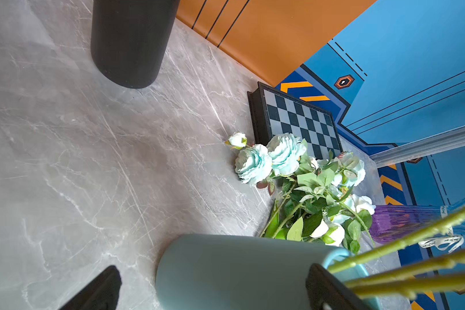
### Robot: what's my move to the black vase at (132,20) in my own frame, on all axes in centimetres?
Left 9.4 centimeters / up 12.6 centimeters / forward 20.3 centimeters

